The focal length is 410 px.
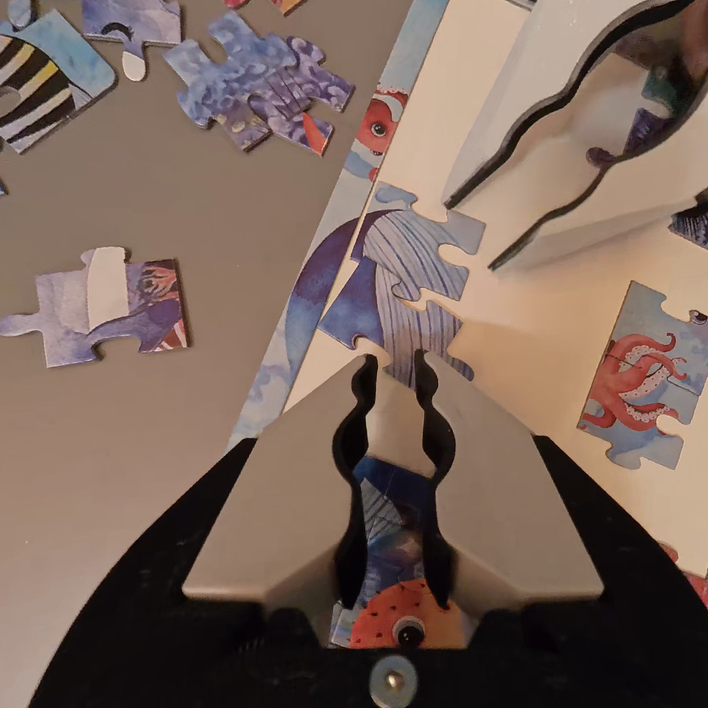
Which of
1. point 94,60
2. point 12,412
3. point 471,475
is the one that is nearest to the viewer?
point 471,475

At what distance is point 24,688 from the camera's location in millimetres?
139

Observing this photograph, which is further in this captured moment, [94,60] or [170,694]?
[94,60]

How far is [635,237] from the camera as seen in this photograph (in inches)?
6.87

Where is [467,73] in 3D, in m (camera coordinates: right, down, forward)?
(0.051, -0.117, 0.187)

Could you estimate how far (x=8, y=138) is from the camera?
176 mm

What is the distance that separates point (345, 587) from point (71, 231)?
0.542 ft

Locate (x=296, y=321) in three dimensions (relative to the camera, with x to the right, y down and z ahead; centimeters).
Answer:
(-2.1, -1.1, 16.6)

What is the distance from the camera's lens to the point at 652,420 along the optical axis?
16.0cm

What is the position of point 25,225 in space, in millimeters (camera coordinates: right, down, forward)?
(-116, -44, 171)

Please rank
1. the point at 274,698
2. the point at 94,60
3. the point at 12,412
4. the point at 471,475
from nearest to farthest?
the point at 274,698
the point at 471,475
the point at 12,412
the point at 94,60

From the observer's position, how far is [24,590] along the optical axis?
14.6cm

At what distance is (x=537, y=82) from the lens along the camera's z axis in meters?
0.126

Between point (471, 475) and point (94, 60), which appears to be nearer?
point (471, 475)

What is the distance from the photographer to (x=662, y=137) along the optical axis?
0.115m

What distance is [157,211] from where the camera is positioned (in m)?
0.173

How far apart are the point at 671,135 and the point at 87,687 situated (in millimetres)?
172

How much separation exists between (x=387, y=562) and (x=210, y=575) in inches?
3.96

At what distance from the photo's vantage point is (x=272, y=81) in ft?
0.595

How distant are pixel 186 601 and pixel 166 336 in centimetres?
11.6

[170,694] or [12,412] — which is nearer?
[170,694]

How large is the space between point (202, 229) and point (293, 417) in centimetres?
10.2
